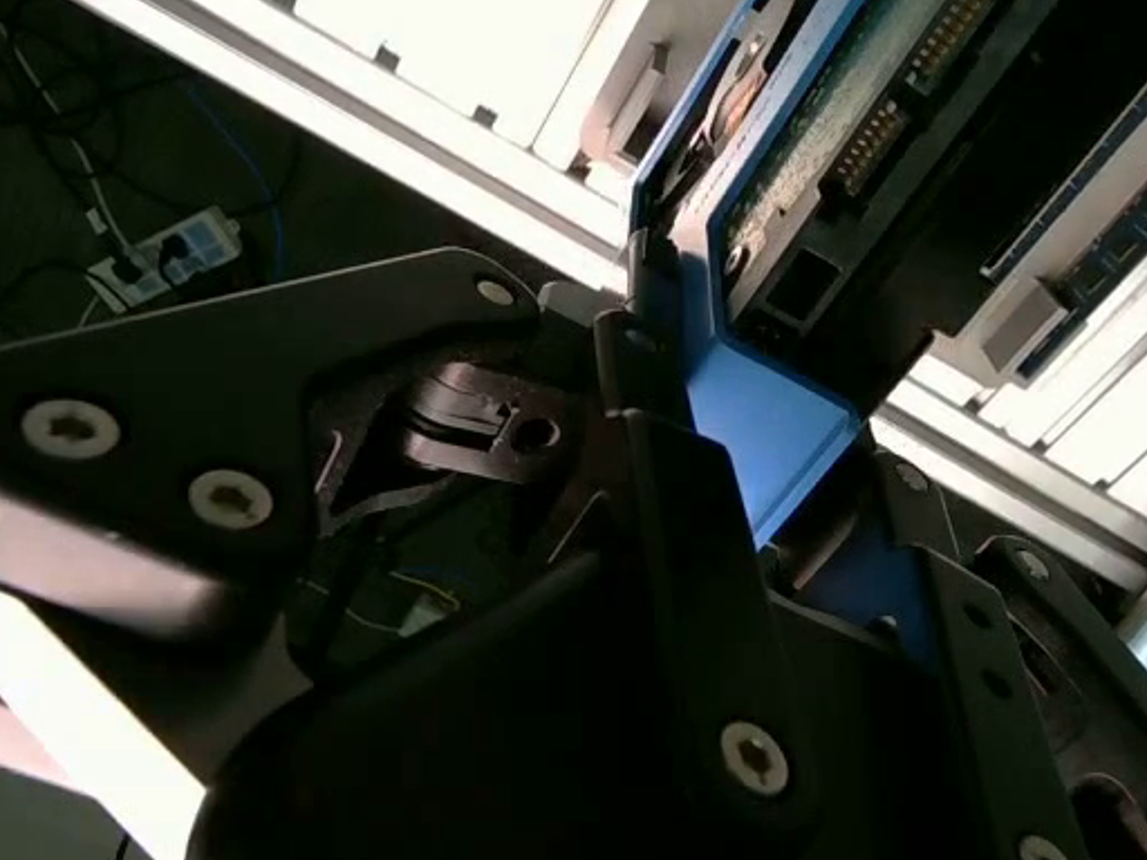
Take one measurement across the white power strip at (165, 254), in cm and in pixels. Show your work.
Physical size ≈ 7.4 cm
Endpoints: (155, 233), (180, 283)
Size in pixels = sqrt((180 - 155)^2 + (283 - 233)^2) = 56 px
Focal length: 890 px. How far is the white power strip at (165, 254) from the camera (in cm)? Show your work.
Distance = focal length * physical size / size in pixels = 890 * 7.4 / 56 = 117.6 cm
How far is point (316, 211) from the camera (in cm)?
121.0
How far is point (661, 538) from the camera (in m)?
0.081
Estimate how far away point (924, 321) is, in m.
0.119
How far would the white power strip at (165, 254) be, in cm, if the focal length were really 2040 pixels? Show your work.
Distance = focal length * physical size / size in pixels = 2040 * 7.4 / 56 = 269.6 cm
